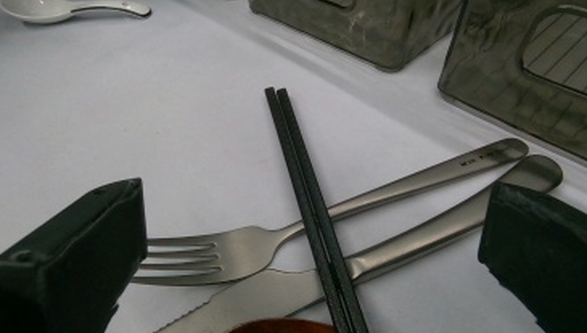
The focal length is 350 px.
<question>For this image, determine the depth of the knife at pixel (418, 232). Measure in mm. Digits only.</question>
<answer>145</answer>
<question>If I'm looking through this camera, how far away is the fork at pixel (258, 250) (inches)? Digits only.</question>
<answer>5.8</answer>
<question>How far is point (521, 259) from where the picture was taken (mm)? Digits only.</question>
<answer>76</answer>
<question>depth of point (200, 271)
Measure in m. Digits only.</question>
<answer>0.144</answer>
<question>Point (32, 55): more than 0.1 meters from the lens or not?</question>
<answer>yes</answer>
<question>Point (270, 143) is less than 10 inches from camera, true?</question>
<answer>yes</answer>
